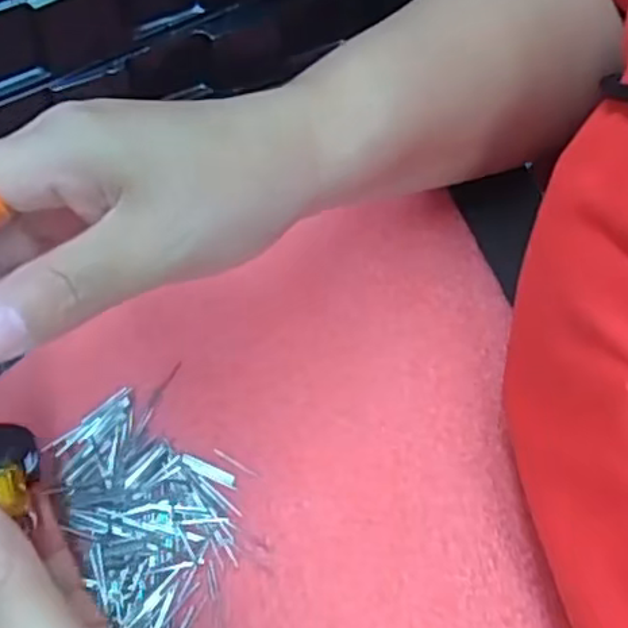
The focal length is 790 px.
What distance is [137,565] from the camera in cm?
29.4

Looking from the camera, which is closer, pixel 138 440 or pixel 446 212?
pixel 138 440

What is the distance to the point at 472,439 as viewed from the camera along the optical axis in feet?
1.05

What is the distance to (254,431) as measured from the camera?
0.32 metres

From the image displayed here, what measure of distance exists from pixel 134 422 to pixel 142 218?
12.3cm

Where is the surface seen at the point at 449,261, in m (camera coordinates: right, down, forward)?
(0.058, -0.025, 0.352)

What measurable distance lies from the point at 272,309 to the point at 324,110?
0.11m

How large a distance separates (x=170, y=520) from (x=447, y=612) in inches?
4.03

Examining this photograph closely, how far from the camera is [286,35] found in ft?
1.23

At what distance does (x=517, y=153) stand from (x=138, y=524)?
209 millimetres

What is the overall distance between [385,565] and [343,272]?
116mm

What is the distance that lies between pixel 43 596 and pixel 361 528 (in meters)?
0.13

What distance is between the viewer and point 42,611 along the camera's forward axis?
20.3cm

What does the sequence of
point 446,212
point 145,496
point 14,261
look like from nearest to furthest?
1. point 14,261
2. point 145,496
3. point 446,212

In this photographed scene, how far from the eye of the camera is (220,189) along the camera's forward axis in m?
0.22

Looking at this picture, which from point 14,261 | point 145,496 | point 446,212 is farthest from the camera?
point 446,212

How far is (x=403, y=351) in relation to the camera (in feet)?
1.10

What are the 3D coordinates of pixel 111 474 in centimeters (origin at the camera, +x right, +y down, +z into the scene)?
(-7.8, 5.9, 30.3)

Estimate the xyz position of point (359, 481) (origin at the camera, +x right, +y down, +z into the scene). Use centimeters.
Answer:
(1.6, 6.1, 31.3)

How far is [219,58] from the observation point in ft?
1.19

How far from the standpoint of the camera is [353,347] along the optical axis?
333 millimetres
